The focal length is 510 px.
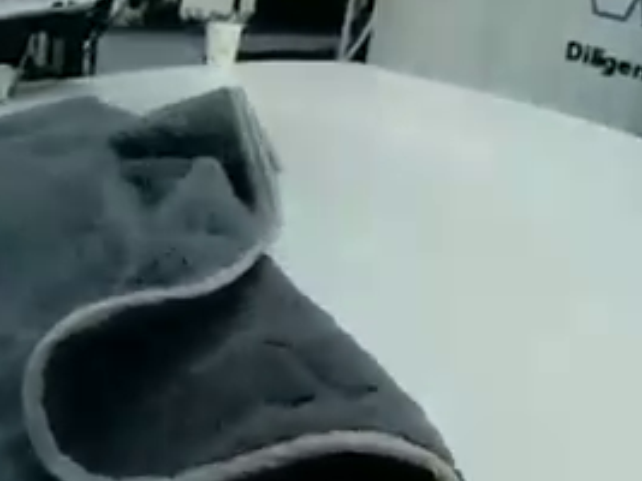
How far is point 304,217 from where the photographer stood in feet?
0.962

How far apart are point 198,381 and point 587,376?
0.144 metres

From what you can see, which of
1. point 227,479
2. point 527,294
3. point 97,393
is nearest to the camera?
point 227,479

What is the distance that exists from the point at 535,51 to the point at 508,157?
7.850 ft

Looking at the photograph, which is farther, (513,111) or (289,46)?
(289,46)

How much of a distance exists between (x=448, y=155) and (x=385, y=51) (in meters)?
2.677

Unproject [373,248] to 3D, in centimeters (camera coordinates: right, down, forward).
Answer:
(2.7, 0.4, 26.4)

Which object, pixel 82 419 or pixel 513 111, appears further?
pixel 513 111

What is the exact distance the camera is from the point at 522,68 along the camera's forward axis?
2533 mm

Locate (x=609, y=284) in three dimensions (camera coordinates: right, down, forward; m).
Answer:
(0.157, 0.023, 0.246)

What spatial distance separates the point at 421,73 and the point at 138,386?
2.941m

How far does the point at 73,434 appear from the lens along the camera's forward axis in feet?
0.432

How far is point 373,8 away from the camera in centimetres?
271.5

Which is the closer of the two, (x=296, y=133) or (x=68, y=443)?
(x=68, y=443)

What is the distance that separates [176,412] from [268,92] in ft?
1.943

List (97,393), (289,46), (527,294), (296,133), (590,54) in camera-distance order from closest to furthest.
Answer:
(97,393) → (527,294) → (296,133) → (590,54) → (289,46)

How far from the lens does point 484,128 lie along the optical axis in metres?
0.624

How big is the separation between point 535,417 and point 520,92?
109.20 inches

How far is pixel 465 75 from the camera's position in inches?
106.76

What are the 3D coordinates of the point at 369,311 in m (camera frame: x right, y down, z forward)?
(0.020, 0.029, 0.209)

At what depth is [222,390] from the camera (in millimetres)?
149

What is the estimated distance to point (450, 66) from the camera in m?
2.737

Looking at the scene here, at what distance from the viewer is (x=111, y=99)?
582 millimetres
